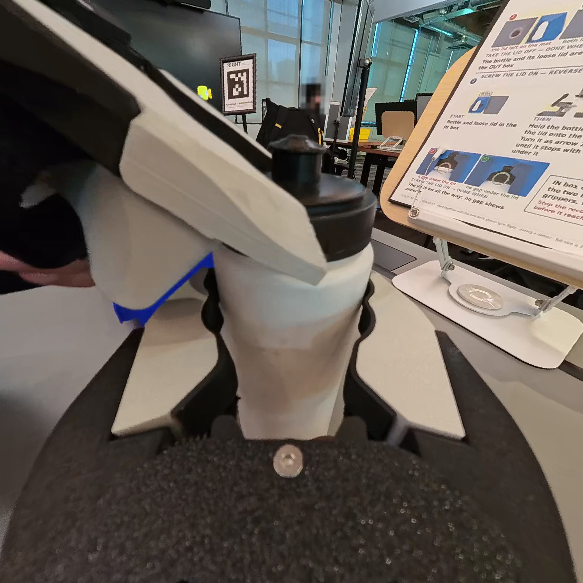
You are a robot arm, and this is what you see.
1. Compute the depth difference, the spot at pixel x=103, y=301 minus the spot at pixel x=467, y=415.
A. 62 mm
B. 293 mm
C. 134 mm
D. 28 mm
B
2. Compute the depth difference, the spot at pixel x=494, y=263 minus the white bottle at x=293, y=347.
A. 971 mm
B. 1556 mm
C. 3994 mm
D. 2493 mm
B
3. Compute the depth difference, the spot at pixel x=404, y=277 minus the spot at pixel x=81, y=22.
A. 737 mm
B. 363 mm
B
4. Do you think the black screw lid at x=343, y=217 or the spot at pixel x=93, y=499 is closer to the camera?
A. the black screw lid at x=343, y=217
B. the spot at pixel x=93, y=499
B
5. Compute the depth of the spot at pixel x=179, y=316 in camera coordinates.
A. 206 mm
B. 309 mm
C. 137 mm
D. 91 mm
D
